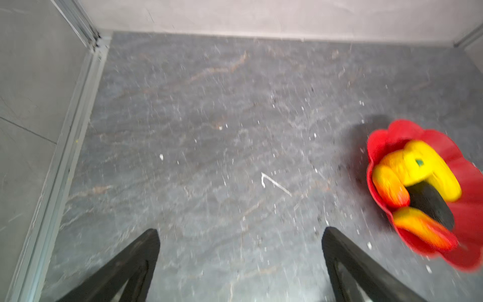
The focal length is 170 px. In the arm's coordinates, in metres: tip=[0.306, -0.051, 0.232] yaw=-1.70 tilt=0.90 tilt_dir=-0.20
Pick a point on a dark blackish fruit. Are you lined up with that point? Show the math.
Dark blackish fruit: pixel (425, 197)
Going straight down, the gripper lands at: (228, 233)
Gap right in the image ≈ 0.363 m
Gap up in the image ≈ 0.054 m
Image right, in the arm's axes = (cos(yaw), sin(yaw)) = (cos(-1.70), sin(-1.70)) = (-0.129, -0.992)
Image up, in the arm's axes = (-sin(yaw), cos(yaw)) = (0.992, -0.129)
Move = gap right * image right + gap up * image up = 0.363 * (-0.129, -0.992) + 0.054 * (0.992, -0.129) = (0.007, -0.367) m
New position = tip + move = (0.306, -0.051) + (0.007, -0.367) = (0.313, -0.418) m
Length of the move = sqrt(0.007^2 + (-0.367)^2) = 0.367 m
Lined up (within 0.02 m)? 0.367 >= 0.02, so no
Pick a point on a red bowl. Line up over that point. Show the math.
Red bowl: pixel (388, 141)
Going straight down, the gripper lands at: (228, 233)
Gap right in the image ≈ 0.341 m
Gap up in the image ≈ 0.167 m
Image right, in the arm's axes = (cos(yaw), sin(yaw)) = (cos(-1.70), sin(-1.70)) = (-0.129, -0.992)
Image up, in the arm's axes = (-sin(yaw), cos(yaw)) = (0.992, -0.129)
Move = gap right * image right + gap up * image up = 0.341 * (-0.129, -0.992) + 0.167 * (0.992, -0.129) = (0.122, -0.360) m
New position = tip + move = (0.306, -0.051) + (0.122, -0.360) = (0.428, -0.411) m
Length of the move = sqrt(0.122^2 + (-0.360)^2) = 0.380 m
Lined up before the move (within 0.02 m)? 0.380 >= 0.02, so no
